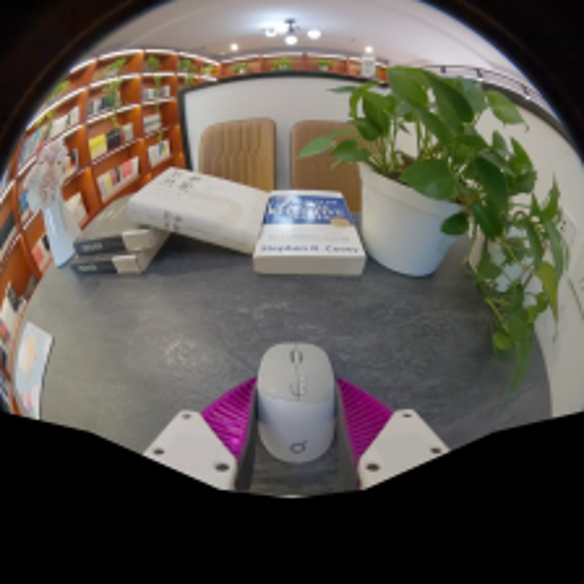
Of the surface at 290,97 and the surface at 134,168, the shallower in depth is the surface at 290,97.
The surface at 152,144 lies at roughly 1795 millimetres from the camera.
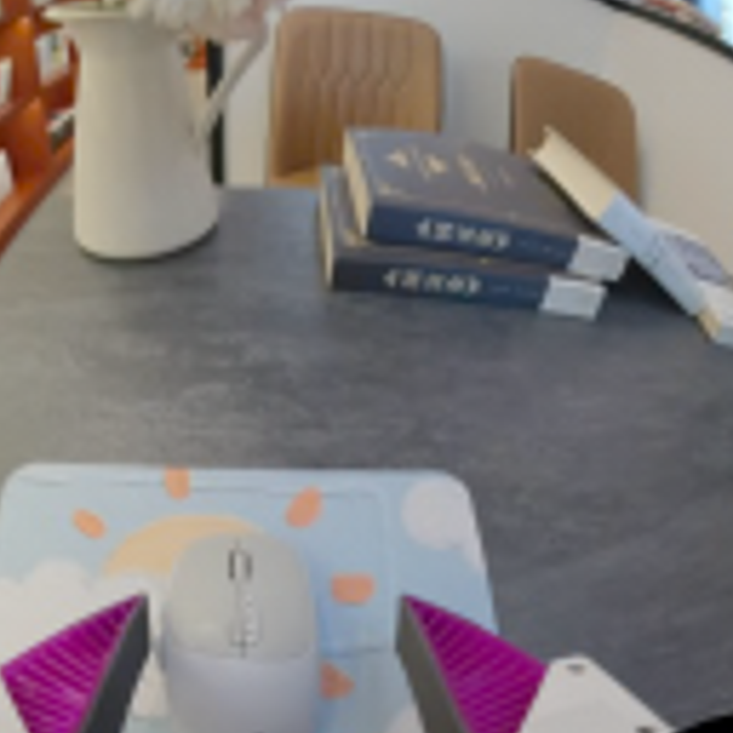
Of the surface at 575,712 and the surface at 2,117, the shallower in depth is the surface at 575,712.
The surface at 174,386 lies at roughly 282 millimetres from the camera.
